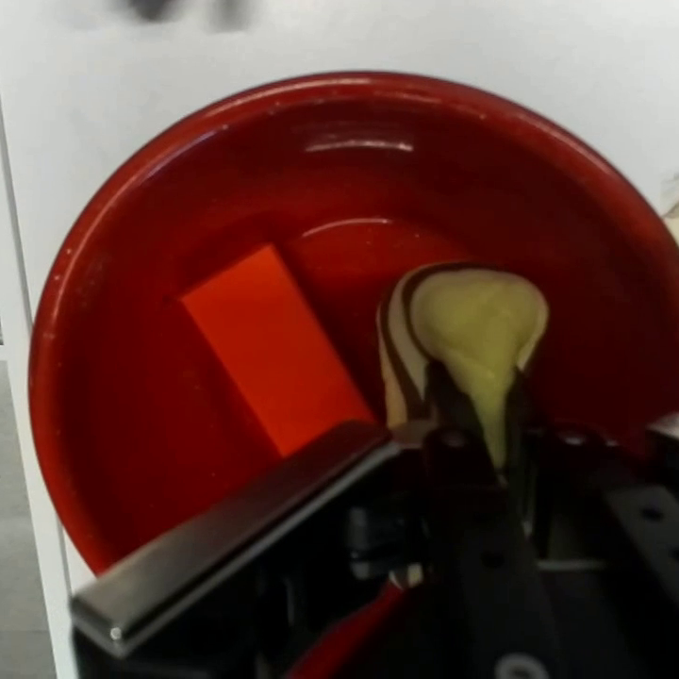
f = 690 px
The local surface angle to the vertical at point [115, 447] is 37°.
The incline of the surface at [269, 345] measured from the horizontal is 7°.
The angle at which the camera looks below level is 74°.
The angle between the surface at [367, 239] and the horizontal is 6°.
